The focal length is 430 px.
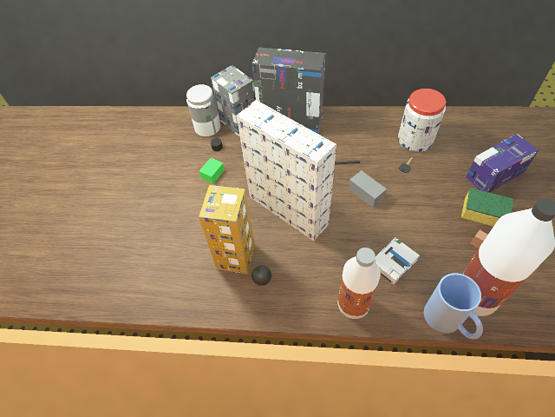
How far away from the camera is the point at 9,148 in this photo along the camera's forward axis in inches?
46.90

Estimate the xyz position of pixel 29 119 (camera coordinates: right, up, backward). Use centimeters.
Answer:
(-73.9, 26.4, -125.8)

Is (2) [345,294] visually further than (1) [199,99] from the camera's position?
No

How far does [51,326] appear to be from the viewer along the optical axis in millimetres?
1587

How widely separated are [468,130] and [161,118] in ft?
2.76

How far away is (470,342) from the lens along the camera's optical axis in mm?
835

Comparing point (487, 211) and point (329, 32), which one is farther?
point (329, 32)

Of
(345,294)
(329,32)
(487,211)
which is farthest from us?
(329,32)

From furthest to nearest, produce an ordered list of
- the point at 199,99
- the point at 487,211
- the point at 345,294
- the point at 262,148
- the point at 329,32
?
the point at 329,32, the point at 199,99, the point at 487,211, the point at 262,148, the point at 345,294

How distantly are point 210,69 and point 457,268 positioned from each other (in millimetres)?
1012

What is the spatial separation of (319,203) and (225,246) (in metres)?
0.21

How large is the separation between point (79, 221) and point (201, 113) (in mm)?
405

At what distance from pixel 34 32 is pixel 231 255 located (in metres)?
1.09

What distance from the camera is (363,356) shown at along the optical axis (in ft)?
1.95

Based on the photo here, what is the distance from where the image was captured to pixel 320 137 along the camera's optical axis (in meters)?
0.79

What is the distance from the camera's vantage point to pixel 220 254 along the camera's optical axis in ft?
2.89

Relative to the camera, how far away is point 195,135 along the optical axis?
118.6 cm

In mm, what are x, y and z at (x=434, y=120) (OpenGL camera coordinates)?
(368, 206, -1022)

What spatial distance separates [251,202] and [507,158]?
59.1 centimetres

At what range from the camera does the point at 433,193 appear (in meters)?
1.04

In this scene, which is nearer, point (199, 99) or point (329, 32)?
point (199, 99)

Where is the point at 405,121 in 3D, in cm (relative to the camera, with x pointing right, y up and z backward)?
(31.2, 21.3, -106.5)

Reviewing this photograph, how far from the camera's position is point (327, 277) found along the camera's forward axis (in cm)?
92.4
